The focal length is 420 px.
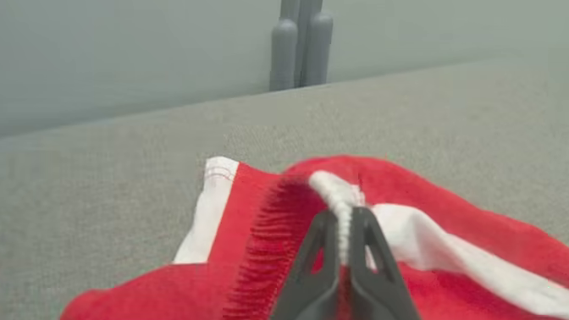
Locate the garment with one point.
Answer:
(509, 315)

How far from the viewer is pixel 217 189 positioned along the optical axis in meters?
0.29

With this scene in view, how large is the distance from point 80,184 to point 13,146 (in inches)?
2.55

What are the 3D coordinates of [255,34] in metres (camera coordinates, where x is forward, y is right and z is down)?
(0.665, -0.042, -0.192)

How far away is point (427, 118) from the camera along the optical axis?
37.3cm

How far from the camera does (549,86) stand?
0.43 m

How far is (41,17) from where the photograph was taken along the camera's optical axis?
0.54 meters

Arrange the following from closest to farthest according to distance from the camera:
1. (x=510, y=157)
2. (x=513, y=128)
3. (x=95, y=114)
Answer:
1. (x=510, y=157)
2. (x=513, y=128)
3. (x=95, y=114)

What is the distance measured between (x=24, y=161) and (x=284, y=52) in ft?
1.51

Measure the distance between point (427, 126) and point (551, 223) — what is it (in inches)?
5.14

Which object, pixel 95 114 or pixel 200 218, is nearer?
pixel 200 218

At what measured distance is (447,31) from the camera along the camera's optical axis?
808 mm

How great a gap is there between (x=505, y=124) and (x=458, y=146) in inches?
2.72

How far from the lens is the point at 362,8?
2.300 ft

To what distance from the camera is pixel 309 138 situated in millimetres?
343

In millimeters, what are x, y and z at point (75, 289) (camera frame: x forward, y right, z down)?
(241, -118, 74)

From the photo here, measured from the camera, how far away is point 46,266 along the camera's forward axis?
0.821 ft
